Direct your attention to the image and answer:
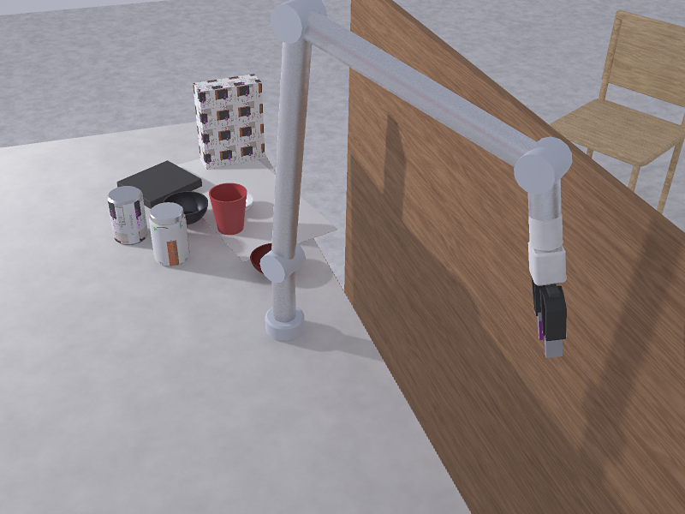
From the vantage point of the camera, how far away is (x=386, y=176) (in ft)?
7.18

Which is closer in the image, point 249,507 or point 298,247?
point 249,507

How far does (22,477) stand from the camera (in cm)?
122.2

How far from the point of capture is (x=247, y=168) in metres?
2.02

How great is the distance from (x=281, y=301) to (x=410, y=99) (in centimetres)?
51.1

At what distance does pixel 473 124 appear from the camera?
105.1 centimetres

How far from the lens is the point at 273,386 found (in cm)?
139.0

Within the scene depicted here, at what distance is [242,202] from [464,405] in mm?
745

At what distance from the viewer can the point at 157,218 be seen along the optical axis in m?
1.61

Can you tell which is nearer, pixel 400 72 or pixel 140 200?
pixel 400 72

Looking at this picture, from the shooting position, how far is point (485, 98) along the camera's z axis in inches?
62.22

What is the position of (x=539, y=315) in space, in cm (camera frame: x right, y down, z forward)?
(29.0, 8.6, 117.1)

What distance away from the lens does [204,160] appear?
2011mm

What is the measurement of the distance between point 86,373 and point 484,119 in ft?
2.72

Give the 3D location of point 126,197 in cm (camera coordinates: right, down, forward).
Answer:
(-45.8, -12.6, 168.7)

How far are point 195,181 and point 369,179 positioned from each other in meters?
0.59

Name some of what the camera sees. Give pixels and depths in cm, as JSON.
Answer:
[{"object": "jar", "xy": [169, 234], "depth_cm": 162.1}, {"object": "bowl", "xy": [190, 204], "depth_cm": 184.5}, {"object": "can", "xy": [128, 215], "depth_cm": 168.9}, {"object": "box", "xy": [161, 182], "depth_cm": 191.2}]

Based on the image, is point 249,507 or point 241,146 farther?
point 241,146
